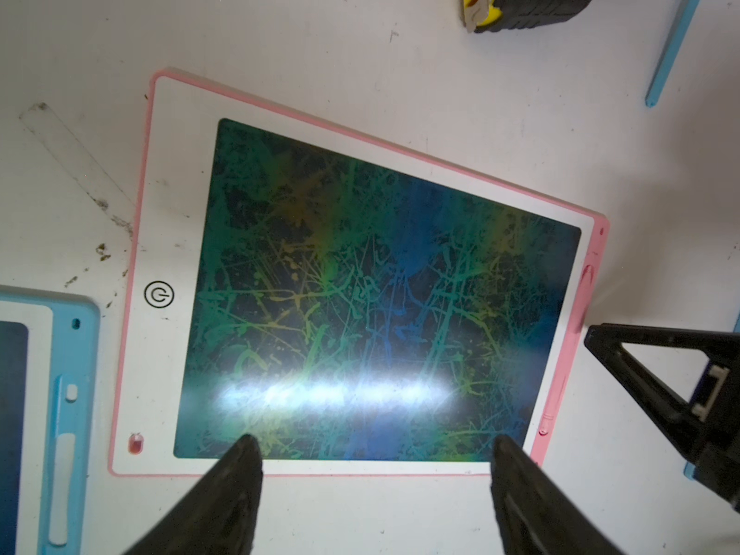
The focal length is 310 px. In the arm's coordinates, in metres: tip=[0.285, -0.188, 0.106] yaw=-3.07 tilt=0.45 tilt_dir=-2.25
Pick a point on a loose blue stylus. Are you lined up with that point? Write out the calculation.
Loose blue stylus: pixel (668, 53)
Spot straight below the gripper: (326, 345)
Error right in the image ≈ 0.242 m
Error up in the image ≈ 0.176 m
Image right, in the arm's axes = (cos(yaw), sin(yaw)) = (cos(-3.07), sin(-3.07)) = (-0.997, -0.072)
Image up, in the arm's axes = (-sin(yaw), cos(yaw)) = (0.072, -0.997)
Move = error right · image right + error up · image up = 0.242 · (-0.997, -0.072) + 0.176 · (0.072, -0.997) = (-0.229, -0.193) m
New position = tip + move = (0.285, -0.188) + (-0.229, -0.193) = (0.056, -0.381) m
Distance to move = √((-0.229)² + (-0.193)²) = 0.299 m
Lined up (within 0.02 m)? 0.299 ≥ 0.02, so no
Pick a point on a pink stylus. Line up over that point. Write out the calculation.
Pink stylus: pixel (559, 395)
Spot straight below the gripper: (326, 345)
Error right in the image ≈ 0.177 m
Error up in the image ≈ -0.057 m
Image right, in the arm's axes = (cos(yaw), sin(yaw)) = (cos(-3.07), sin(-3.07)) = (-0.997, -0.072)
Image up, in the arm's axes = (-sin(yaw), cos(yaw)) = (0.072, -0.997)
Move = error right · image right + error up · image up = 0.177 · (-0.997, -0.072) + (-0.057) · (0.072, -0.997) = (-0.181, 0.044) m
New position = tip + move = (0.285, -0.188) + (-0.181, 0.044) = (0.104, -0.144) m
Distance to move = √((-0.181)² + 0.044²) = 0.186 m
Already lined up (within 0.02 m)? 0.186 ≥ 0.02, so no
